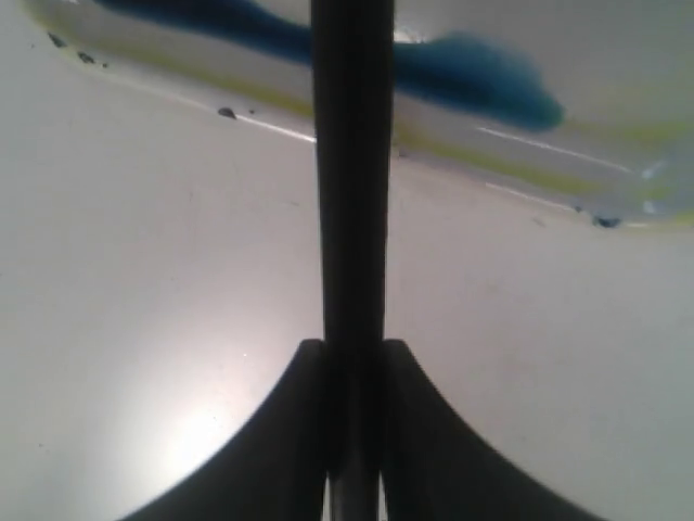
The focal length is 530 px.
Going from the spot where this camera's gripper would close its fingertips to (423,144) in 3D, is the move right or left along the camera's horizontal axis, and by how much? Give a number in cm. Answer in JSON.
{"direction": "right", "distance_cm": 1.8}

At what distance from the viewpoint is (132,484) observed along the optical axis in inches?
12.87

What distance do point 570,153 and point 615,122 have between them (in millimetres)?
12

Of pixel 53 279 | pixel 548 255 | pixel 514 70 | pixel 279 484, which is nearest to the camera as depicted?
pixel 279 484

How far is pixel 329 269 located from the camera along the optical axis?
0.344 ft

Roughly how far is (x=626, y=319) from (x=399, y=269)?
0.227ft

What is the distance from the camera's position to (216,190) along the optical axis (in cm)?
17.2

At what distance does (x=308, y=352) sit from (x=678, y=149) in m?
0.10

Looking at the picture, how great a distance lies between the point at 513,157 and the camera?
0.13 m

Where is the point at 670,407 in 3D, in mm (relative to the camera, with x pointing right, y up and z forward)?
(108, -57, 180)

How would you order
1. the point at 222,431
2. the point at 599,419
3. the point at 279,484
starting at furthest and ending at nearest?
the point at 222,431
the point at 599,419
the point at 279,484

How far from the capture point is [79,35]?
142 millimetres

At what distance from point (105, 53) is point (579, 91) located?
119mm

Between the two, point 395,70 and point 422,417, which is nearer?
point 422,417

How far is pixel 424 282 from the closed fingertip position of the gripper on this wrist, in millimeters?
61

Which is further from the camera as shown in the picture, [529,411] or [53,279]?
[53,279]

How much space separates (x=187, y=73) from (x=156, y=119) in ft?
0.09

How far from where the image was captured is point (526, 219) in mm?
150

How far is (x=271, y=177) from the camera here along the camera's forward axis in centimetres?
16.3

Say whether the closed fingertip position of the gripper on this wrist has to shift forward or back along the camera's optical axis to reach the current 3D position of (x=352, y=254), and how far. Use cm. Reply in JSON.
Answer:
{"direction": "back", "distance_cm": 1.8}

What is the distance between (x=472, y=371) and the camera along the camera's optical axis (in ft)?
0.63

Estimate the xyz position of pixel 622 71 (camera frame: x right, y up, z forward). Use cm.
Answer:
(6.1, 3.6, 11.9)

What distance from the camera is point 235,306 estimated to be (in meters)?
0.20

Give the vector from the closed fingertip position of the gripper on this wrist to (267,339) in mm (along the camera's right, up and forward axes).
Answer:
(-32, -9, 90)

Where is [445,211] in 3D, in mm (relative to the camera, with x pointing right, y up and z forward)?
(29, 7, 155)

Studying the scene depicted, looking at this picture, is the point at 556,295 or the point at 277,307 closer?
the point at 556,295

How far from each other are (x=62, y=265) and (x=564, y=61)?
196 mm
